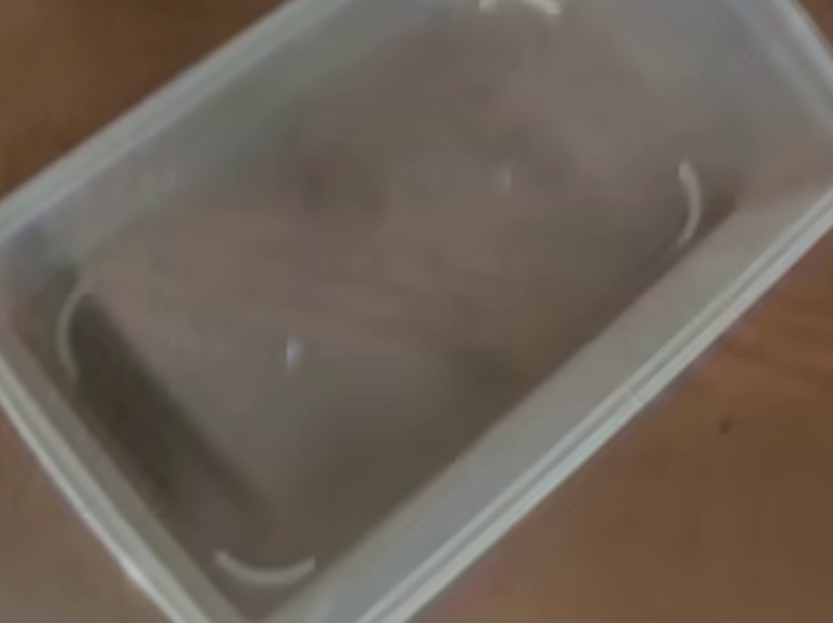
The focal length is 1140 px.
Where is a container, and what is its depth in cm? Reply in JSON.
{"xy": [334, 302], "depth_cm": 48.1}
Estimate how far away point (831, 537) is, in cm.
50.6
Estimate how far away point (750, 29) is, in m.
0.45
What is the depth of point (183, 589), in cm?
35.7
